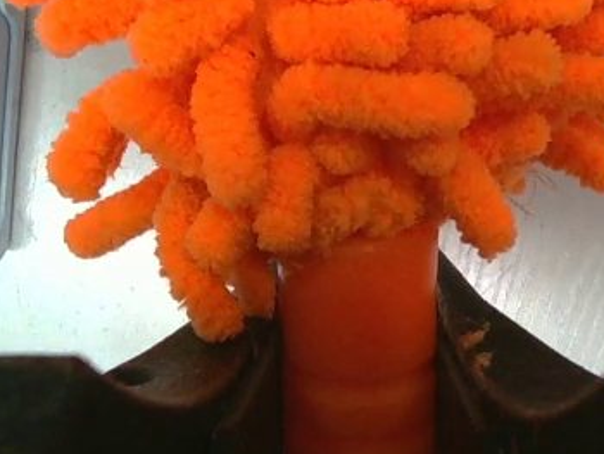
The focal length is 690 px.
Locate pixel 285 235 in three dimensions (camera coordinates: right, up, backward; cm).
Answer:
(-0.2, -0.1, -8.5)

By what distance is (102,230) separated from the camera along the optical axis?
0.096m

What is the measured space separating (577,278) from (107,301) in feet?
0.477

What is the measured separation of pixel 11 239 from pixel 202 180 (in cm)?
14.4

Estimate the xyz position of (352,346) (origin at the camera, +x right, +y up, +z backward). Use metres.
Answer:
(0.007, -0.017, -0.097)

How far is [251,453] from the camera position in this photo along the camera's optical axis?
0.078m

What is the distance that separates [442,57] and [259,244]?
0.106ft

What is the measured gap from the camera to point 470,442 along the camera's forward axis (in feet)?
0.236

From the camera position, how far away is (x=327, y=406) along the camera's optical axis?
0.331ft

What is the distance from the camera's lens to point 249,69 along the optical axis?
8.2cm

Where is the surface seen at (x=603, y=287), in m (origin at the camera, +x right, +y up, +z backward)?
(0.094, -0.019, -0.207)

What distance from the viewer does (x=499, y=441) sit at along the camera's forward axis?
0.060 m

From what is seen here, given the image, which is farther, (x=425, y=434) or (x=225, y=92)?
(x=425, y=434)

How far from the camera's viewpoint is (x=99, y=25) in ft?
0.283

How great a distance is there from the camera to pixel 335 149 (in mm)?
83

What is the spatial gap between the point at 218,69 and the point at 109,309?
15.2 centimetres

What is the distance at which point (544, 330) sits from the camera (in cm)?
21.2

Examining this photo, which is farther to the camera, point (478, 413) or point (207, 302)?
point (207, 302)

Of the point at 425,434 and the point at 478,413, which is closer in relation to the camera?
the point at 478,413

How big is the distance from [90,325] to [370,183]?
0.516 ft

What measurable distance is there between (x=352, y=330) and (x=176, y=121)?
3.7 cm
